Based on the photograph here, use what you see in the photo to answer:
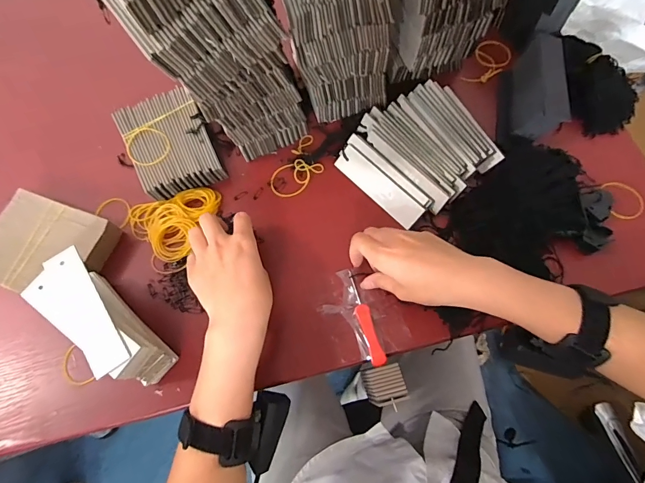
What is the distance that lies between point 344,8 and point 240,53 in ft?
0.38

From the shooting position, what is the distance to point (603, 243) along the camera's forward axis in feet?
1.36

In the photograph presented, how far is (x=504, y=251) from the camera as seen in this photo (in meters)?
0.41

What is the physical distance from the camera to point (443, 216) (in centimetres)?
43.9

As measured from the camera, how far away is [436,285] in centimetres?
33.6

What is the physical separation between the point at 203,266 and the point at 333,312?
145 mm

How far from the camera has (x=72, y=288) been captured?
336mm

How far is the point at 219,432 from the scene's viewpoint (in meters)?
0.31

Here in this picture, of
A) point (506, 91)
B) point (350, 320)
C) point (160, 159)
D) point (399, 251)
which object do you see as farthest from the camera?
point (506, 91)

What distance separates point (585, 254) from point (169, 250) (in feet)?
1.54

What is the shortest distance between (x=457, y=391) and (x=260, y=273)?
1.369ft

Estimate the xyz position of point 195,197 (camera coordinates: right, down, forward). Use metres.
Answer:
(-0.155, -0.053, 0.453)

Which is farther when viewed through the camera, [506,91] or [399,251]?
[506,91]

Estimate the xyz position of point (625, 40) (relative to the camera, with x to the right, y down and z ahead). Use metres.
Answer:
(0.355, -0.236, 0.436)

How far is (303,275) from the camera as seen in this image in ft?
1.39

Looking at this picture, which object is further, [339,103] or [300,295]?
[339,103]

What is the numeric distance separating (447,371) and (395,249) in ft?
1.15

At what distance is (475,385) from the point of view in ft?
2.02

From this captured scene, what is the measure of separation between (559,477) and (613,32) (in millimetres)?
984

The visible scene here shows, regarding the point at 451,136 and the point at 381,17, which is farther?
the point at 451,136

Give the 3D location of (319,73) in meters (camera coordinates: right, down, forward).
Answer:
(-0.004, -0.189, 0.418)

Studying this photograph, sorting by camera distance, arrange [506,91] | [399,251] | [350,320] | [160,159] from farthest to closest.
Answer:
[506,91]
[160,159]
[350,320]
[399,251]

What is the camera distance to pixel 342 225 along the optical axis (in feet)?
1.46
